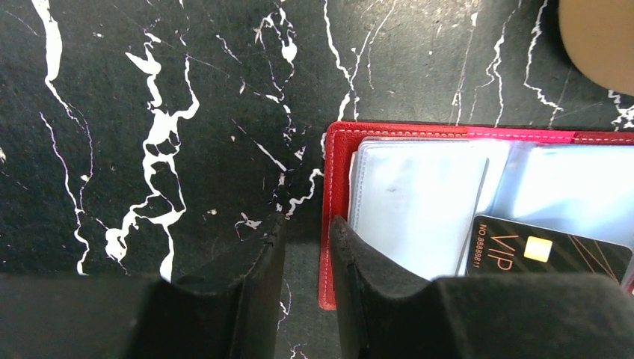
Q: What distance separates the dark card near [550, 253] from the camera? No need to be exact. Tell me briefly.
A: Depth: 5 inches.
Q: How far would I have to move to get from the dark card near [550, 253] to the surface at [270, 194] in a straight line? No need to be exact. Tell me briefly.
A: That's roughly 5 inches.
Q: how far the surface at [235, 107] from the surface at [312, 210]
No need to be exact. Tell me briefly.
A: Best guess: 2 inches.
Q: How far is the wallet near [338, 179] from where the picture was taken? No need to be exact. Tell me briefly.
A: It's 6 inches away.
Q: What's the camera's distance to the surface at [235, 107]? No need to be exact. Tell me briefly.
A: Depth: 5 inches.
